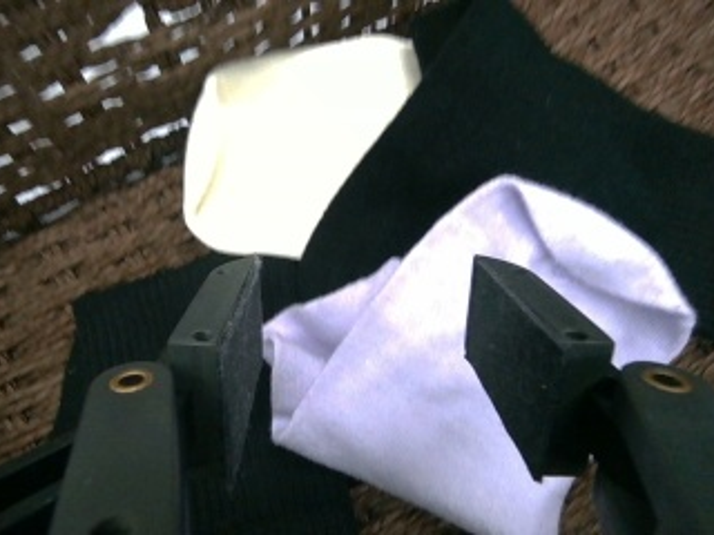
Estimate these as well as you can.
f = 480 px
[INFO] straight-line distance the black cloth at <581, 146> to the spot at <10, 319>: 196 millimetres
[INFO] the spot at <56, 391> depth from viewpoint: 155 millimetres
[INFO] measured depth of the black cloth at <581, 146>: 144 millimetres
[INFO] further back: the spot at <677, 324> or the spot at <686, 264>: the spot at <686, 264>
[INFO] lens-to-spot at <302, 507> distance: 140 millimetres
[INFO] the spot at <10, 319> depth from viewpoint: 162 millimetres
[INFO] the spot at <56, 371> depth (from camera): 157 millimetres
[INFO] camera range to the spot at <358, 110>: 170 millimetres
